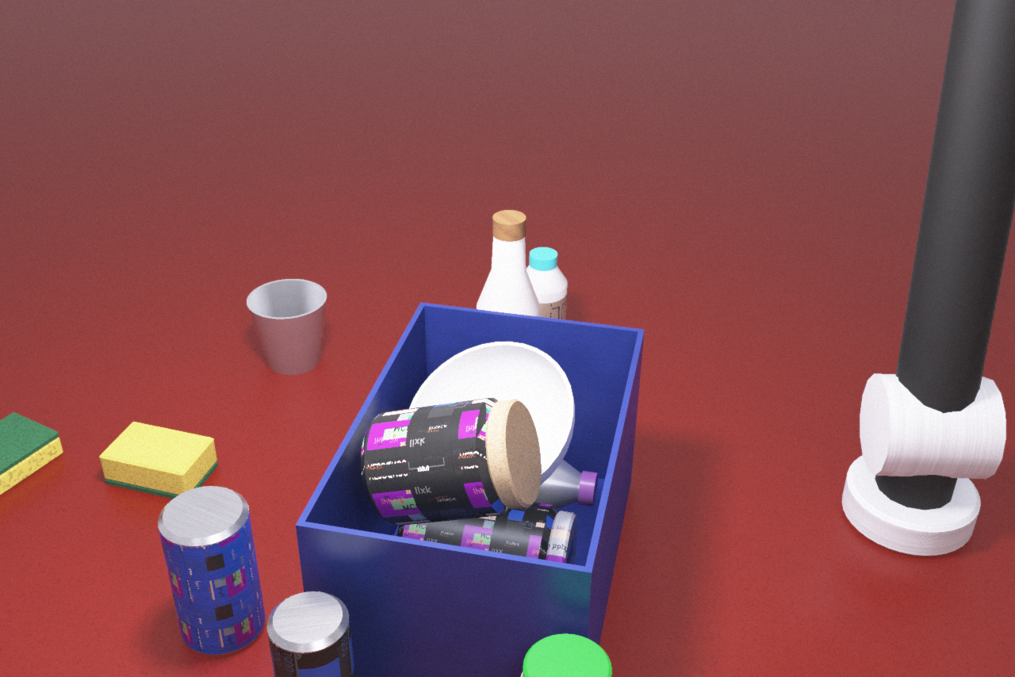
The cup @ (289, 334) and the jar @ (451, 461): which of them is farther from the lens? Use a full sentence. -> Of the pair the cup @ (289, 334) and the jar @ (451, 461), the one farther out is the cup.
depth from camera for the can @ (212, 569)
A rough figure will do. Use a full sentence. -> Along the camera's viewing axis, the can @ (212, 569) is 32 inches out.
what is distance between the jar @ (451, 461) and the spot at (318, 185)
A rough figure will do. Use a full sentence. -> The Euclidean distance from the jar @ (451, 461) to the spot at (318, 185) measures 36 inches.
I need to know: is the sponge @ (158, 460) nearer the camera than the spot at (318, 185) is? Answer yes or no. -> Yes
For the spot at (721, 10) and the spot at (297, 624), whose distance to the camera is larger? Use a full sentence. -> As for the spot at (721, 10) and the spot at (297, 624), the farther away is the spot at (721, 10).
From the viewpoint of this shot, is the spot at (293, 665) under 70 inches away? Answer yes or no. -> Yes
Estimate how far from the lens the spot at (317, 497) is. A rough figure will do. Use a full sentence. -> The depth at the spot at (317, 497) is 30 inches.
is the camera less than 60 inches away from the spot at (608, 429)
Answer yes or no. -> Yes
